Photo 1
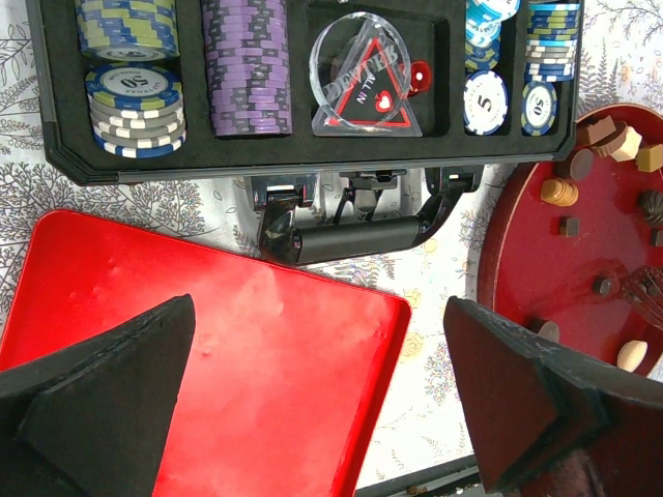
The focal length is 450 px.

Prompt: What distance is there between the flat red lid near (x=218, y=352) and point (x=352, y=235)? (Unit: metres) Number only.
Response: 0.115

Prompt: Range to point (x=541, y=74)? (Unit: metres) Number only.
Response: 0.293

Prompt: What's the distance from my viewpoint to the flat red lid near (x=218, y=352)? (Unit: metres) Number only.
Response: 0.284

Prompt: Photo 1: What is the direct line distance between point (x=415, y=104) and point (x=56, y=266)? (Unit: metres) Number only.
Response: 0.222

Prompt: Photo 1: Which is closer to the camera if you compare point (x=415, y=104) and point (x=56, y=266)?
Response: point (x=56, y=266)

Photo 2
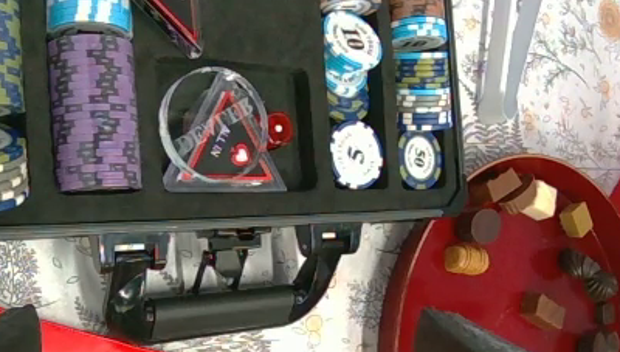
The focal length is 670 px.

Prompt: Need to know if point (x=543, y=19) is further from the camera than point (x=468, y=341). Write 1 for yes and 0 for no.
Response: 1

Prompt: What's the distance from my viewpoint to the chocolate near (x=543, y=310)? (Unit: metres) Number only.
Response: 0.527

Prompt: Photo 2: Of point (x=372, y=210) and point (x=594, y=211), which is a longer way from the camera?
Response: point (x=594, y=211)

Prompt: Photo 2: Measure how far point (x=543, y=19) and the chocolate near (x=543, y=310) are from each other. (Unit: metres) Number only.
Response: 0.249

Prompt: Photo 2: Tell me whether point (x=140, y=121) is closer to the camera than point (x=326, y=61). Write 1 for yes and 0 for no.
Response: 1

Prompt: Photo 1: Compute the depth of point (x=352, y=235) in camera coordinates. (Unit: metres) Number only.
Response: 0.287

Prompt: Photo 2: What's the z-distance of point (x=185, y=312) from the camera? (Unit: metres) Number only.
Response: 0.347

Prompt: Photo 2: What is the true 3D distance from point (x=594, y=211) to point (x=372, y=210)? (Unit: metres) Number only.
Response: 0.276

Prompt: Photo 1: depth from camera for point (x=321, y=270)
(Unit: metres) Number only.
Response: 0.308

